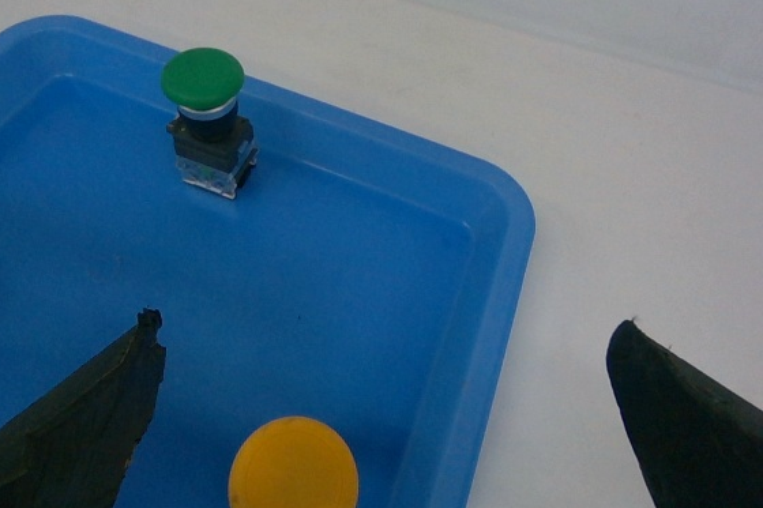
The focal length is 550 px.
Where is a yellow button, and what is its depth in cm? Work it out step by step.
Pixel: (294, 475)
Edges: (229, 475), (357, 475)
Apparent size = 357 - 229 = 128 px
Physical size ≈ 3.7 cm
Depth = focal length * physical size / apparent size = 550 * 3.7 / 128 = 15.9 cm
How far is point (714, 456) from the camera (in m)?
0.076
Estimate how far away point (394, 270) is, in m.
0.284
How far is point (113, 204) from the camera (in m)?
0.293
